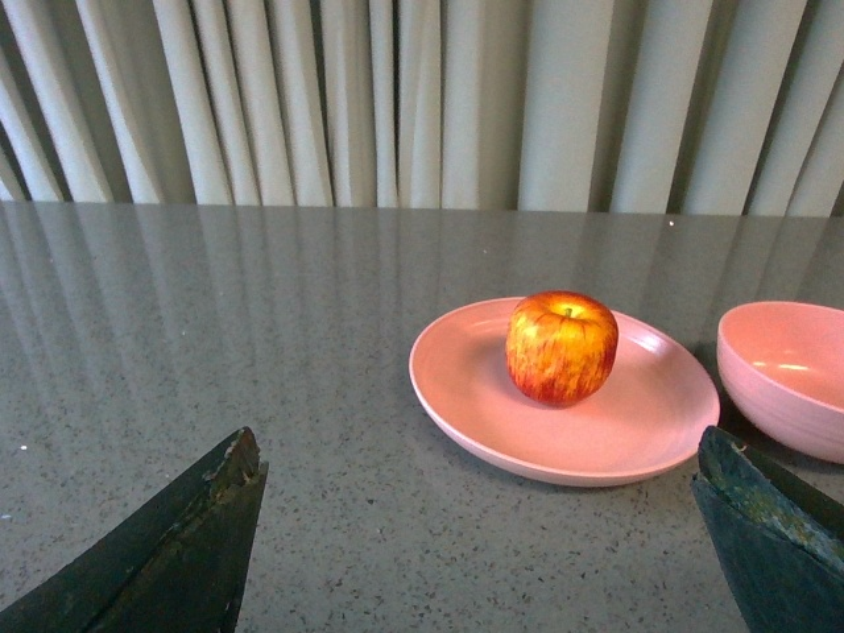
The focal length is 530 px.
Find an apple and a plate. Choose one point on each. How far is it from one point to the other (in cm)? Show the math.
Apple: pixel (561, 346), depth ~ 30.7 cm
Plate: pixel (640, 425), depth ~ 32.7 cm
Gap in the image plane ~ 7.5 cm
Depth gap = 32.7 - 30.7 = 2.0 cm
Straight-line distance = sqrt(gap in the image plane**2 + depth gap**2) = sqrt(7.5**2 + 2.0**2) = 7.8 cm
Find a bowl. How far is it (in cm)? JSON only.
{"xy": [781, 348], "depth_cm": 36.9}
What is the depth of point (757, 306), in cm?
36.3
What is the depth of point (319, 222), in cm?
65.9
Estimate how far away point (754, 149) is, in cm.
66.4
